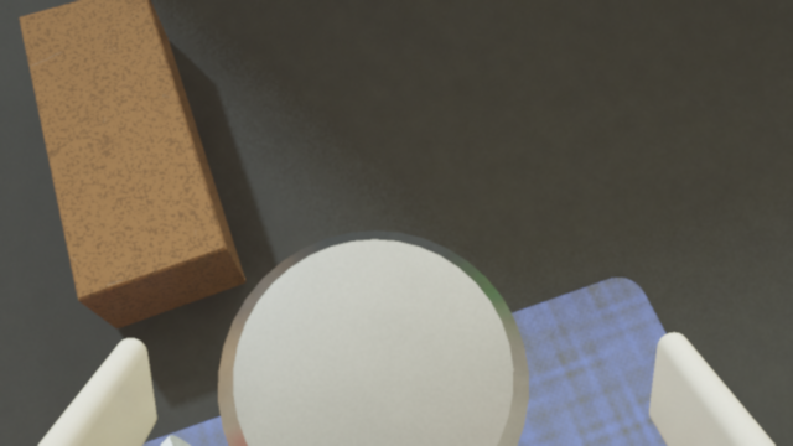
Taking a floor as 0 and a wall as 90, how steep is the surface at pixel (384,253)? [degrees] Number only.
0

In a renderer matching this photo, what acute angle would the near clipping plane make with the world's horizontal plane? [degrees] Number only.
25

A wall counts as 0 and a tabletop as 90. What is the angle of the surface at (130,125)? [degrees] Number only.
90

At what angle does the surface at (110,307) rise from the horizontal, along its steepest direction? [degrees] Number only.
90

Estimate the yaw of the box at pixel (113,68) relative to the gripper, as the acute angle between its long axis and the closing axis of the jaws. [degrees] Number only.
69

